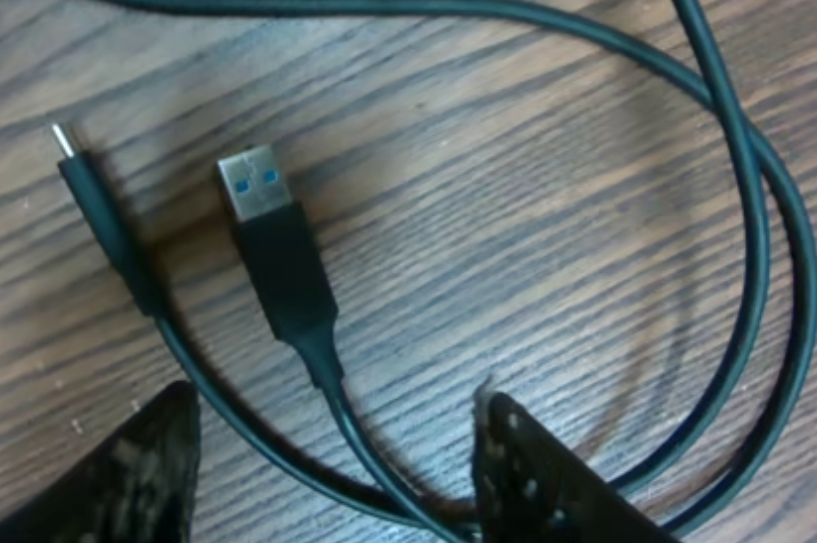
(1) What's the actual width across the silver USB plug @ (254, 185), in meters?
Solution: 0.012 meters
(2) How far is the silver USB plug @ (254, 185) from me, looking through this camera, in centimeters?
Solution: 12.7 centimeters
